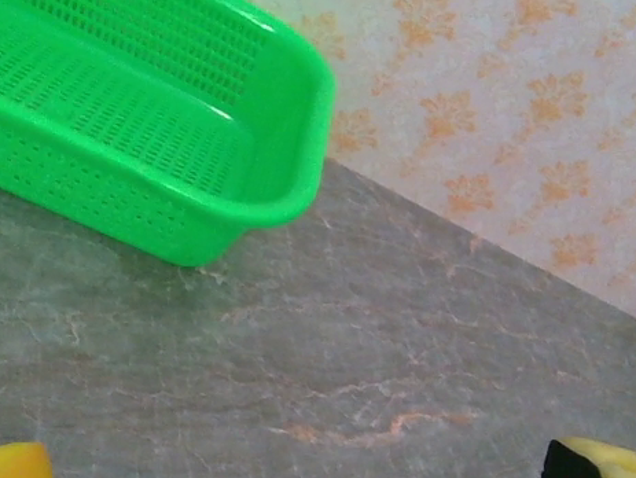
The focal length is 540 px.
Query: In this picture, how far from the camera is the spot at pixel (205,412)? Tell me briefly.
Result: 313 mm.
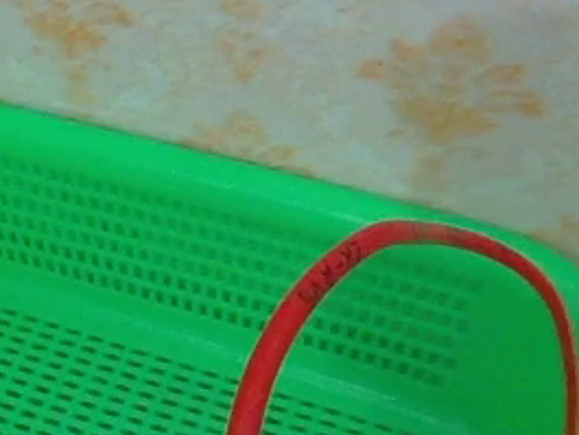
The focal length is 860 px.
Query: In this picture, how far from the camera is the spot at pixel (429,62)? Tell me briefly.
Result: 281 mm.
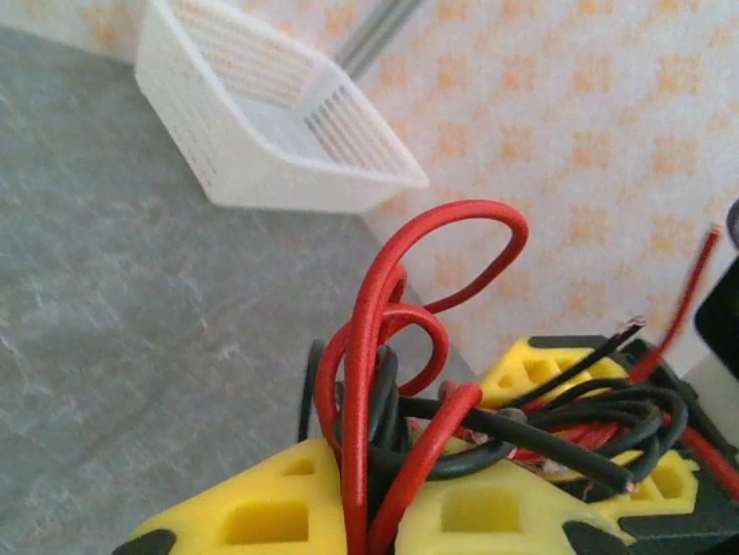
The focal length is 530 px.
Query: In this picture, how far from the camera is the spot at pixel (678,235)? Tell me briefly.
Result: 610 mm.
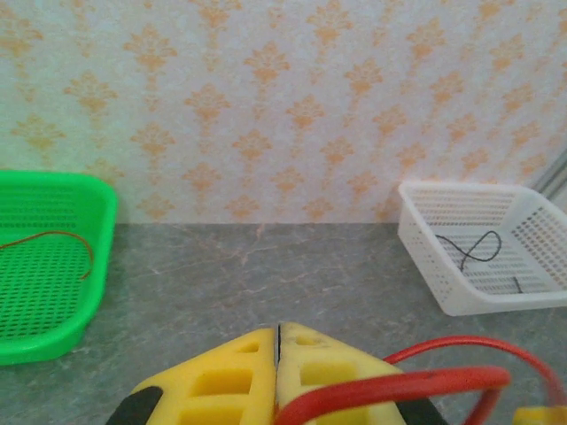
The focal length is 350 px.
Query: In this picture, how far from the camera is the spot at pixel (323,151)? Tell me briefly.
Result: 567 mm.
